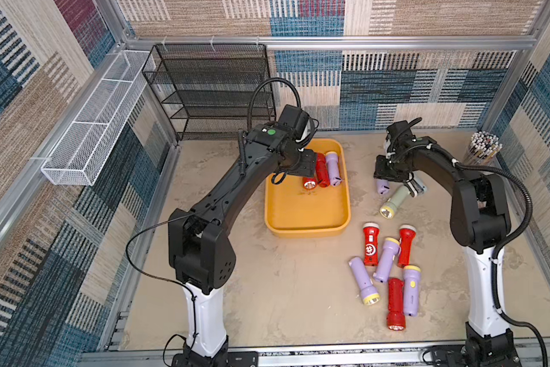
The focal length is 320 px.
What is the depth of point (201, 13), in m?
0.899
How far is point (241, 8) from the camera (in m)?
0.891
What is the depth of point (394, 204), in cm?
98.5
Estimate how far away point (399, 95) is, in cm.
114.5
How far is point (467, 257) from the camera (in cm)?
64.3
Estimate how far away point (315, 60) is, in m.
1.037
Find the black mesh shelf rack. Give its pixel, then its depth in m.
(209, 90), 1.114 m
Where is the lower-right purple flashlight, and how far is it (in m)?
(412, 274), 0.844 m
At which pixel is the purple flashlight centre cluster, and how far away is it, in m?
(390, 249), 0.898 m
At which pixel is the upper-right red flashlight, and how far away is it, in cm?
(406, 234), 92.6 cm
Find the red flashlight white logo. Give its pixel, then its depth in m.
(370, 231), 0.934 m
